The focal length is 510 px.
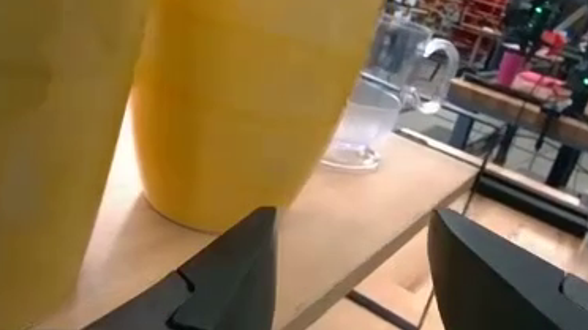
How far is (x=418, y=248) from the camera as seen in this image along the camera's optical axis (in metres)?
0.53

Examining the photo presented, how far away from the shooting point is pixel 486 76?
196.6 cm

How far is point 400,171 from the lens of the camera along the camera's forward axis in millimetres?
299

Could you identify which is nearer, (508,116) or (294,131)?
(294,131)

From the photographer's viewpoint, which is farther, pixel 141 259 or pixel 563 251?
pixel 563 251

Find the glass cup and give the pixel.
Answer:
(378,111)

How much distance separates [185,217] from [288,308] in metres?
0.06

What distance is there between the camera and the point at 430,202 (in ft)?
0.88

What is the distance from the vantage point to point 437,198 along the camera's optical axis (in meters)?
0.28

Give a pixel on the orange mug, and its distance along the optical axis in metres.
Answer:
[250, 79], 0.164 metres

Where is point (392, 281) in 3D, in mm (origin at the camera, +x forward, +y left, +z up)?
(462, -90, -105)

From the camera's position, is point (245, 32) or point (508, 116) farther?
point (508, 116)

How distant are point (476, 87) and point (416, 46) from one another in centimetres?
168.9

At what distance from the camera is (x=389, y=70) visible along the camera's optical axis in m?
0.28

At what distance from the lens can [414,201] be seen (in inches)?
10.43

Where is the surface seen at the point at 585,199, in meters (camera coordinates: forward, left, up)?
(0.784, -0.459, -0.055)

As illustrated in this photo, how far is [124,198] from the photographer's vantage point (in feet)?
0.68

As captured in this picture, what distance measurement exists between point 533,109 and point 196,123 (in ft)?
5.77
